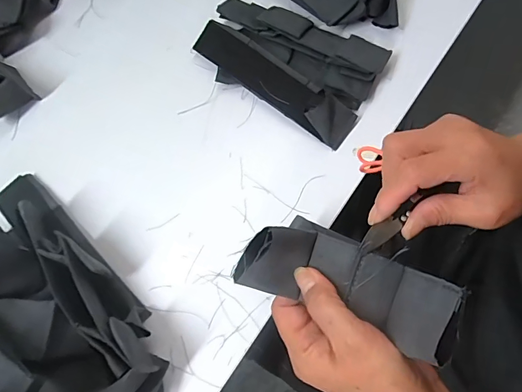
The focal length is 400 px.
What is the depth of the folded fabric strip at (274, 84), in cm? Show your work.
Edges: (202, 31), (349, 134)
Physical size ~ 19.2 cm
Size in the image = sqrt((349 - 202)**2 + (134 - 31)**2) = 179 px
Distance from the camera = focal length * physical size / size in the image = 400 * 19.2 / 179 = 42.9 cm
